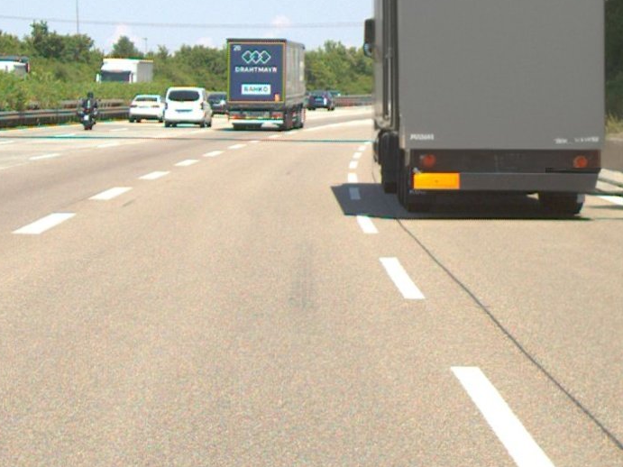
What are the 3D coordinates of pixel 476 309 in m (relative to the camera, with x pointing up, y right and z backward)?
(-0.55, 1.20, -22.52)

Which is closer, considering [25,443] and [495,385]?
[25,443]

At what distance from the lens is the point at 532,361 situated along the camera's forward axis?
18288mm

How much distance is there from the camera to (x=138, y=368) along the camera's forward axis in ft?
58.2

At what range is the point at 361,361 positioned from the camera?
1817 cm

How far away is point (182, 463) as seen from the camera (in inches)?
517

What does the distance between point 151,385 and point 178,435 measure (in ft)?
7.93

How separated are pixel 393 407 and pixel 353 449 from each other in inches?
73.7

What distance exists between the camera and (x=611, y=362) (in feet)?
60.5

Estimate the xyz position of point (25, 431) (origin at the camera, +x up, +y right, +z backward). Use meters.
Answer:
(-0.91, -1.33, -14.31)

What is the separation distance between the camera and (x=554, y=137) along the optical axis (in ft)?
126

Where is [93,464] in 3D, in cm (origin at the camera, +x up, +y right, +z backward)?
(-97, -92, -1302)

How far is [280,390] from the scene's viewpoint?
16.6 m

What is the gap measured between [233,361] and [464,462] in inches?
187

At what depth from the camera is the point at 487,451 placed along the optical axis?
1382 cm

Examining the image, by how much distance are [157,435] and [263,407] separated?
4.57ft

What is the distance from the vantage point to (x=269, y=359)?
18502 mm

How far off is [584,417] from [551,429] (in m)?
0.62

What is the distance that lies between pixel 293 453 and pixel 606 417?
88.5 inches
